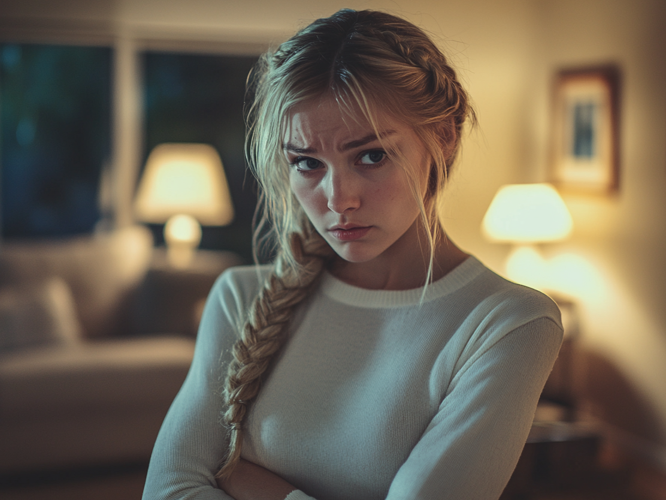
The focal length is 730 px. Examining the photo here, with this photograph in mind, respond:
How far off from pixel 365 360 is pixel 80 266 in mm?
3049

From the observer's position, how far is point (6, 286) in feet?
11.6

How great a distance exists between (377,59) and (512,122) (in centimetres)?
424

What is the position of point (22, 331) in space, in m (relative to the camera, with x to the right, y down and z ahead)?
(-1.44, 0.38, 3.33)

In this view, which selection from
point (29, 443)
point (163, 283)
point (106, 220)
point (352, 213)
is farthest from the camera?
point (106, 220)

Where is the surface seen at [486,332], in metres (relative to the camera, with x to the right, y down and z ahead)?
(0.19, 0.10, 0.91)

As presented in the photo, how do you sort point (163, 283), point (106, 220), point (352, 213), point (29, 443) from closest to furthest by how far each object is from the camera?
point (352, 213)
point (29, 443)
point (163, 283)
point (106, 220)

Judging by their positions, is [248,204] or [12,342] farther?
[248,204]

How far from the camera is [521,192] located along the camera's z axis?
4.02m

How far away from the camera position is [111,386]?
10.3ft

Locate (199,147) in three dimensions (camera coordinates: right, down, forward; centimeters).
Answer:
(-77, -59, 419)

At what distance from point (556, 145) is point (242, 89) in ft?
6.68

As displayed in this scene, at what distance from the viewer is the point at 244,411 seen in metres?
1.02

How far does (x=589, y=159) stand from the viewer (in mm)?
4285

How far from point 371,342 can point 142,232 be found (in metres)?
3.32

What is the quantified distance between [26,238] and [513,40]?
134 inches

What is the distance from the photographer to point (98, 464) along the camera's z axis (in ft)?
10.4

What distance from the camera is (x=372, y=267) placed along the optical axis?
1.08 m

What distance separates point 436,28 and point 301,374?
3974 millimetres

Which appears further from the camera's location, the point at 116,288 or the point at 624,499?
the point at 116,288

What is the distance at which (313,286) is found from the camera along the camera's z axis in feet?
3.69

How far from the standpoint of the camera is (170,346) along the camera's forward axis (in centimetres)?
346

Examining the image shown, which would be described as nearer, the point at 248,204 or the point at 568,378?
the point at 568,378
